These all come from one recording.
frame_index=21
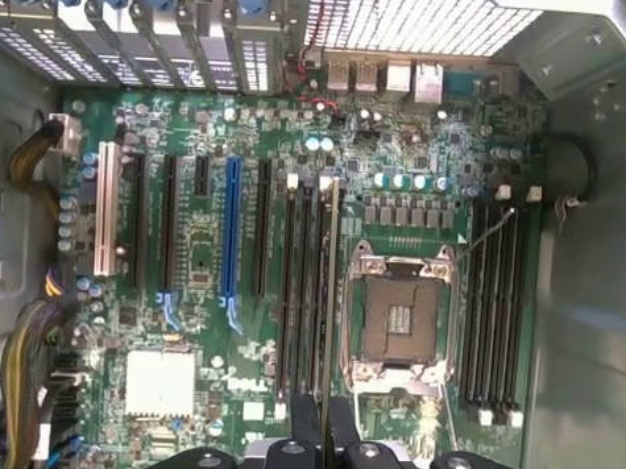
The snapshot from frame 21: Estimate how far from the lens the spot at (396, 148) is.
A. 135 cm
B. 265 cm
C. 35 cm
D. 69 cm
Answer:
C.
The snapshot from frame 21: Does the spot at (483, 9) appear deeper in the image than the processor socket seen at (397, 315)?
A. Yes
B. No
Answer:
B.
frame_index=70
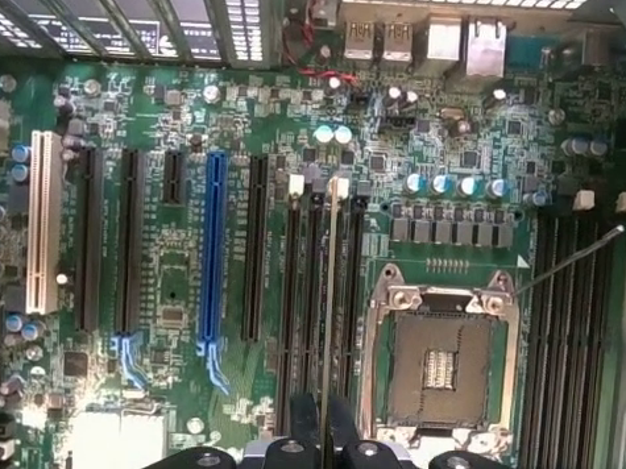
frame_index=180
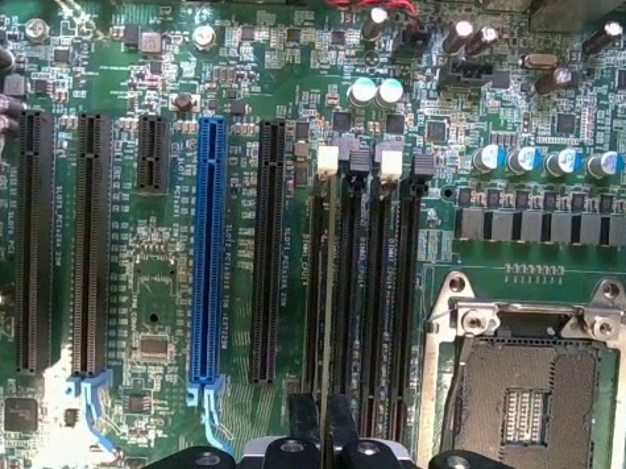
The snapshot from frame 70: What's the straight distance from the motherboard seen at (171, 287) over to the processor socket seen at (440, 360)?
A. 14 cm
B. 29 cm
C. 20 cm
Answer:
A.
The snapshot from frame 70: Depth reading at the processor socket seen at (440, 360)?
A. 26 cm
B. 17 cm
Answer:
A.
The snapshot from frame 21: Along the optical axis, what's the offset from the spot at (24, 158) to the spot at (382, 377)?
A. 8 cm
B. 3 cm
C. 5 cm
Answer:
A.
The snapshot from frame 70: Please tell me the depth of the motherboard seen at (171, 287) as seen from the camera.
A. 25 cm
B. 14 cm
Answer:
A.
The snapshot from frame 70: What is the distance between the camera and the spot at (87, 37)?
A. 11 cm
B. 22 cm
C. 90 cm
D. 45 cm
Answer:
B.
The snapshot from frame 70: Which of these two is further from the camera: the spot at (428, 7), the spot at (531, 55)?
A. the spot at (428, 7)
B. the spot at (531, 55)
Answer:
B.
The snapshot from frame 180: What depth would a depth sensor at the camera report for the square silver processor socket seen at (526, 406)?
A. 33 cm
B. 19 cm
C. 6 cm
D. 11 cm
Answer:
B.
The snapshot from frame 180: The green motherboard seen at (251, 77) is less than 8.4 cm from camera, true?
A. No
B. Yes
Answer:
A.
